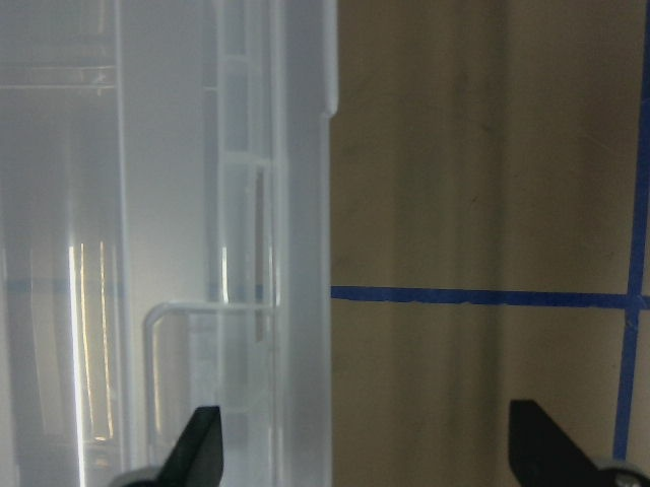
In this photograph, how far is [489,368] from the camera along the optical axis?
0.328m

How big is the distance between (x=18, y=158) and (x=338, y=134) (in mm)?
212

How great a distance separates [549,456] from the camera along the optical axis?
11.8cm

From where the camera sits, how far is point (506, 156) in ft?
1.037

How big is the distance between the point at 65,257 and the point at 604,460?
400 mm

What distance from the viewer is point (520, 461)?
0.449 feet

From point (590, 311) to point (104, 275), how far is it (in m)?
0.332

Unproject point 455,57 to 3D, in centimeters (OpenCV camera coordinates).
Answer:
(8.4, -12.3, 31.1)

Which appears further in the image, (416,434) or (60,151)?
(416,434)

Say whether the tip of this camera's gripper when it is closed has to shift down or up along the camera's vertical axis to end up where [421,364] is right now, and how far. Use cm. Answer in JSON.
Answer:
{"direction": "down", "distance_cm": 2.6}

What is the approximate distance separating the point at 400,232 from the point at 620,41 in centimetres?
19.2

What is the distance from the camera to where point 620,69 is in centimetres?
31.1

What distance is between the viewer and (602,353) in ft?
1.072

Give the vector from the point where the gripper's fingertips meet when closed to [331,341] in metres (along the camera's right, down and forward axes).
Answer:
(-0.009, 0.010, 0.166)

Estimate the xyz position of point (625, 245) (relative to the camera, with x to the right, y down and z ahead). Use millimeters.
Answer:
(203, 1, 321)

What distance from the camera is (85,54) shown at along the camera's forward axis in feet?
0.988

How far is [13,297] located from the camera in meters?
0.319

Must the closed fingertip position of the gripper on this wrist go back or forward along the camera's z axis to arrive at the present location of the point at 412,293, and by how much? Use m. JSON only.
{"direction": "forward", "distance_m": 0.163}

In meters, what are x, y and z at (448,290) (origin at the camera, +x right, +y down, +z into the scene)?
(0.083, 0.032, 0.323)

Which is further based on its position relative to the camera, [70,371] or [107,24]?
[70,371]

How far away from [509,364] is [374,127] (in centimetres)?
18.8

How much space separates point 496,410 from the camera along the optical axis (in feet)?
1.083

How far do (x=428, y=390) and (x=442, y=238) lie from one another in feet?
0.348

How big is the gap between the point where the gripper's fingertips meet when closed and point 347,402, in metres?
0.178

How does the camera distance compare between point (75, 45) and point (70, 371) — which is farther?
point (70, 371)
